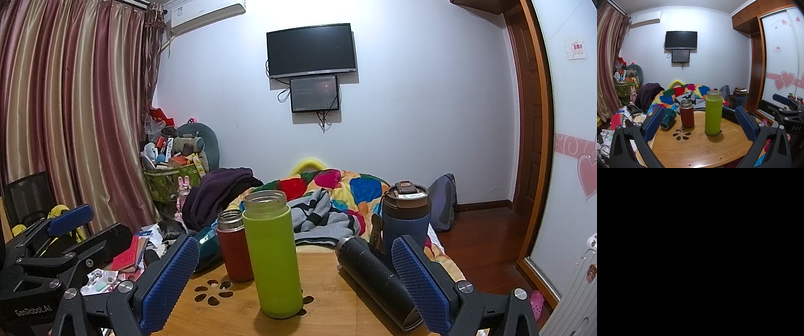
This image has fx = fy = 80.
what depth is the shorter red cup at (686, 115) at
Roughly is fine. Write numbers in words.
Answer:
Thirty-three centimetres.
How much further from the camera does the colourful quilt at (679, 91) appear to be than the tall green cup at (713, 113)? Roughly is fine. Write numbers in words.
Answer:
Seventy-one centimetres.
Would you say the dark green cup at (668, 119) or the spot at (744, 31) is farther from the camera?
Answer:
The spot at (744, 31).
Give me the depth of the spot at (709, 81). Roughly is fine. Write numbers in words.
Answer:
Two hundred seventeen centimetres.
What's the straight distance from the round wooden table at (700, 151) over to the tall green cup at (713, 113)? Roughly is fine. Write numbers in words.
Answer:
Fifteen centimetres.
